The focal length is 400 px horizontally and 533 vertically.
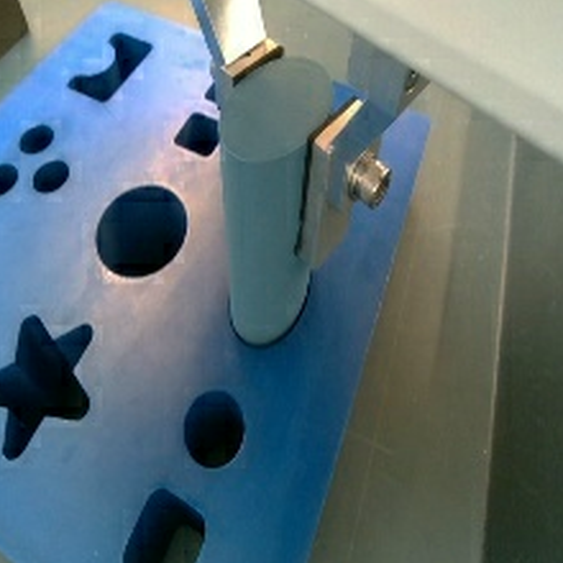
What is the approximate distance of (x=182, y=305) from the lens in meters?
0.169

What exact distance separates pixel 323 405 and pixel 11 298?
0.136 metres

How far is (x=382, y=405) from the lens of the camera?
20.6 centimetres

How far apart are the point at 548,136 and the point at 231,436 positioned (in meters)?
0.141

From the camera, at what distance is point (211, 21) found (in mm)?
121

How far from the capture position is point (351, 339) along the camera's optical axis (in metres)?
0.166

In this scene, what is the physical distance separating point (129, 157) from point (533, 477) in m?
0.218

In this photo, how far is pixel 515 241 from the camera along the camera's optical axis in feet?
0.830

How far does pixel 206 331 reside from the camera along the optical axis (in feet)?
0.537

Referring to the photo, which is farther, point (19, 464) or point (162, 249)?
point (162, 249)

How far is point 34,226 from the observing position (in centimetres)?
18.3

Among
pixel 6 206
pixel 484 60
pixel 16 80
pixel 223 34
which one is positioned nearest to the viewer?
pixel 484 60

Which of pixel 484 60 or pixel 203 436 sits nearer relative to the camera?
pixel 484 60

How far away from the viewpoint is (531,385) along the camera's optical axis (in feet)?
0.632

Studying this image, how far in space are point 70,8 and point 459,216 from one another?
0.360m

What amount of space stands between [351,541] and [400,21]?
0.161m

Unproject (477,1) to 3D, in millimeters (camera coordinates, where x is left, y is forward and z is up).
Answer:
(-31, 66, 34)

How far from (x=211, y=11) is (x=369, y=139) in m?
0.057

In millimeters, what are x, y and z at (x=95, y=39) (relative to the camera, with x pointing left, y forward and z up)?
(120, 252, 118)

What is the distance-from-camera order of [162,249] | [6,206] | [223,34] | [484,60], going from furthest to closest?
[162,249]
[6,206]
[223,34]
[484,60]

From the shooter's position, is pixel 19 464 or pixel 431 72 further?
pixel 19 464

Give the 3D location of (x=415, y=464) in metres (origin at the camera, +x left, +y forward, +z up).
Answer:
(-0.064, 0.194, -0.066)

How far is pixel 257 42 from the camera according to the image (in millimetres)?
131
